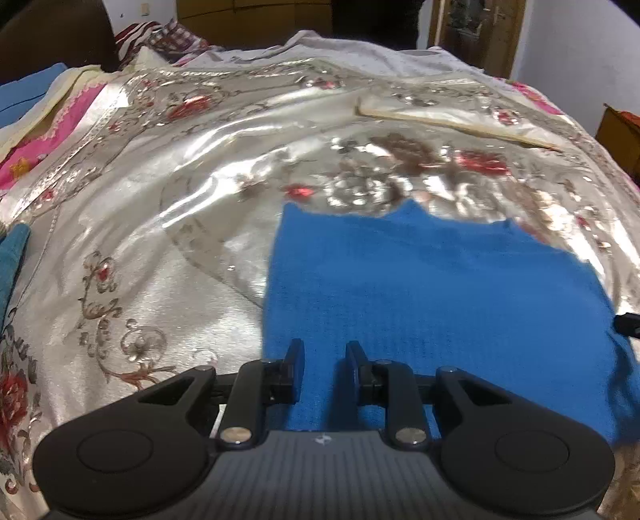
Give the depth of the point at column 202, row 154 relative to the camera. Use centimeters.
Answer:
Measured from the camera, the point at column 202, row 154 is 32.2 cm away.
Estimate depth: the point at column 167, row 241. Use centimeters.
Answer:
The depth of the point at column 167, row 241 is 24.4 cm.
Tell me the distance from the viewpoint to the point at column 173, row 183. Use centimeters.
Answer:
Looking through the camera, the point at column 173, row 183 is about 28.9 cm away.
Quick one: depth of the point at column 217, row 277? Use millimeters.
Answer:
Seen from the camera, the point at column 217, row 277 lies at a depth of 223 mm.
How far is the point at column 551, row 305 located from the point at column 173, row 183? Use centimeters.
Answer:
The vector from the point at column 551, row 305 to the point at column 173, row 183 has a length of 40.2 cm.
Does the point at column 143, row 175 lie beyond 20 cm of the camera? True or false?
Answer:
True
